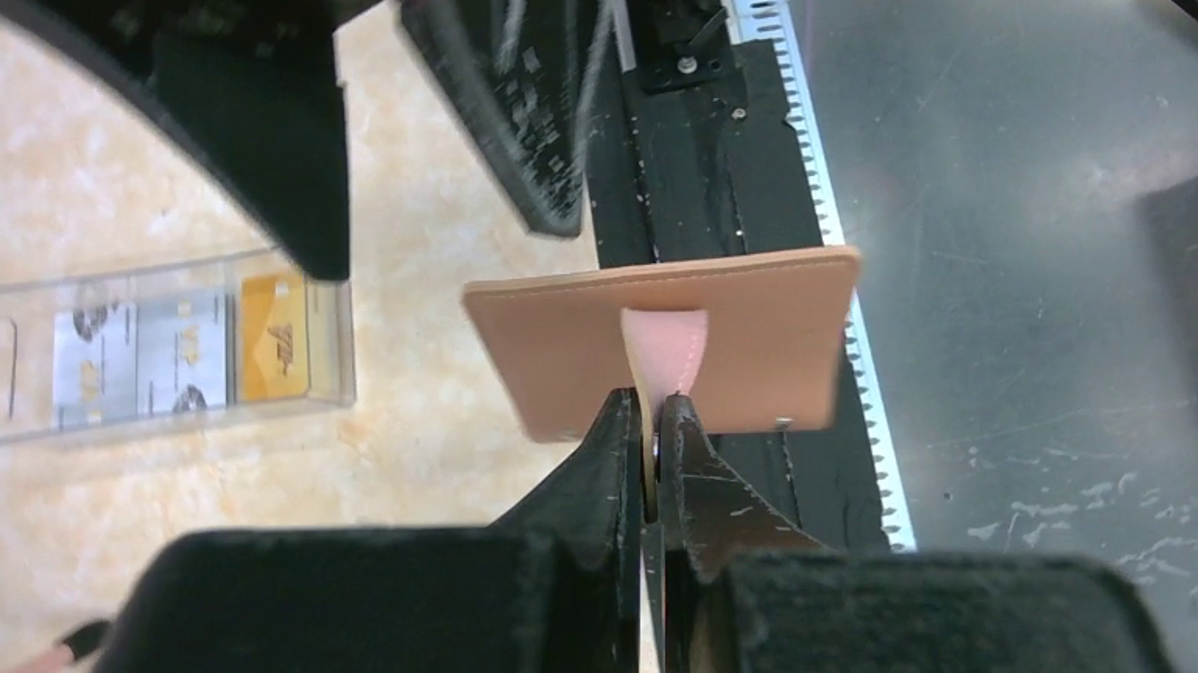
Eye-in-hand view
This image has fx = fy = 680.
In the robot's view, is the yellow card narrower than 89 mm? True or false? true
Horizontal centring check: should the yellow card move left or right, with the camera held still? right
